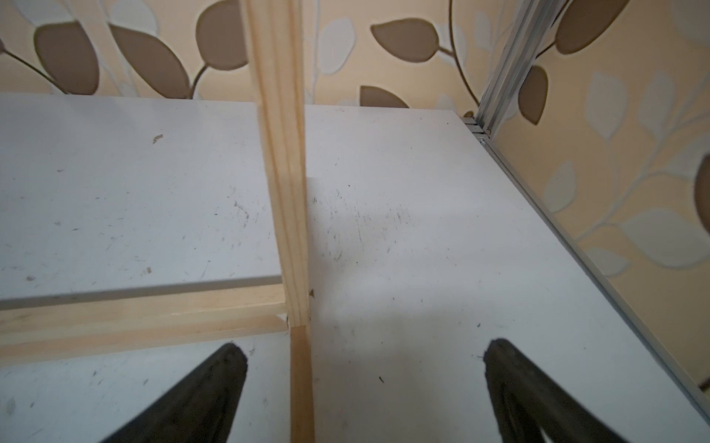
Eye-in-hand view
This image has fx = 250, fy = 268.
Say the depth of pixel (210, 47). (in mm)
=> 331 millimetres.
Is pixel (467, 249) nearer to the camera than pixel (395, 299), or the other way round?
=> Pixel (395, 299).
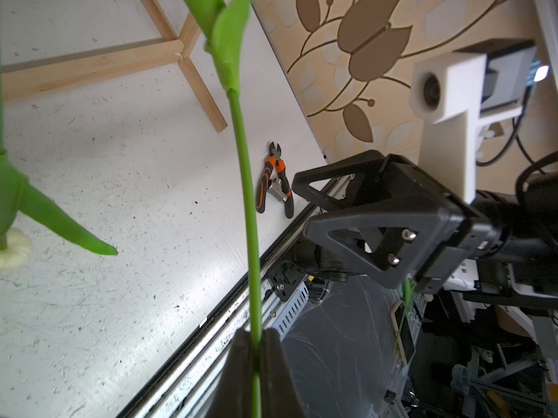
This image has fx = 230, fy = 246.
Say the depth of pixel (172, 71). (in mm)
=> 386 millimetres.
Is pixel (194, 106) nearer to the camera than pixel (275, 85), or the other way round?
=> Pixel (194, 106).
